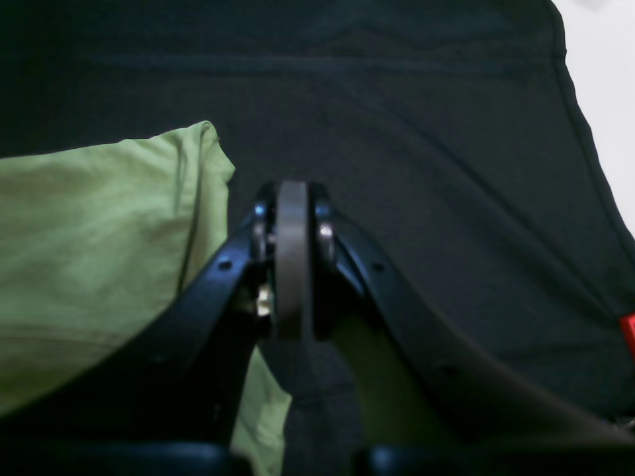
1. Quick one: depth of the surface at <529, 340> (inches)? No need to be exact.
10 inches
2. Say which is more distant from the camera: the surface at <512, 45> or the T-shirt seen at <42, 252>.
The surface at <512, 45>
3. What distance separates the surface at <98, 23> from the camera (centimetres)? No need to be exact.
22 centimetres
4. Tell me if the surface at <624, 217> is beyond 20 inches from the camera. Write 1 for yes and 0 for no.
0
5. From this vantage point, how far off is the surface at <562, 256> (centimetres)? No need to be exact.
26 centimetres
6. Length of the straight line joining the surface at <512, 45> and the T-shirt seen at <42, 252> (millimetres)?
366 millimetres
